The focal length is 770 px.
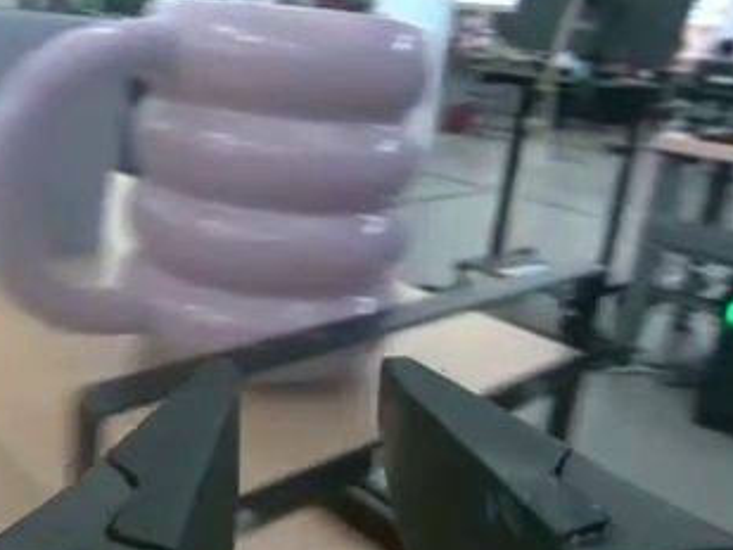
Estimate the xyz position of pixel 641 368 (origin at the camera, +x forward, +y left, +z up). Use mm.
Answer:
(3031, -982, -340)

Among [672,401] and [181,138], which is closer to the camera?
[181,138]

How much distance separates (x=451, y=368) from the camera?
270 millimetres

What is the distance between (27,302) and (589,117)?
9.836 ft

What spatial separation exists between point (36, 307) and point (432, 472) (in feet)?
0.48

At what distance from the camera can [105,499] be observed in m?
0.06

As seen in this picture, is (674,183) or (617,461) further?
(674,183)

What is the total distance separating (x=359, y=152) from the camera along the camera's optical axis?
210 millimetres

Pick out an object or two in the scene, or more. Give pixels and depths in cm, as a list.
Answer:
- purple mug (269, 178): 20.4 cm

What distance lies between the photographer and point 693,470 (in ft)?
8.09

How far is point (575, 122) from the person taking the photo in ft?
9.89

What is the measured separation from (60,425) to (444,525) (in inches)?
5.49

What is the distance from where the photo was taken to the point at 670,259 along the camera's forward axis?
2927 millimetres

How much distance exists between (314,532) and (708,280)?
9.256 feet

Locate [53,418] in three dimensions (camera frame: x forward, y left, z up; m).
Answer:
(0.194, 0.082, -0.038)

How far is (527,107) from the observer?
308.0 cm

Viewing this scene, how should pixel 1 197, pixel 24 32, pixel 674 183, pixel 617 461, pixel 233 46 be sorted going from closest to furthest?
pixel 1 197
pixel 233 46
pixel 24 32
pixel 617 461
pixel 674 183

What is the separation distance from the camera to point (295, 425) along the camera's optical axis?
207 mm
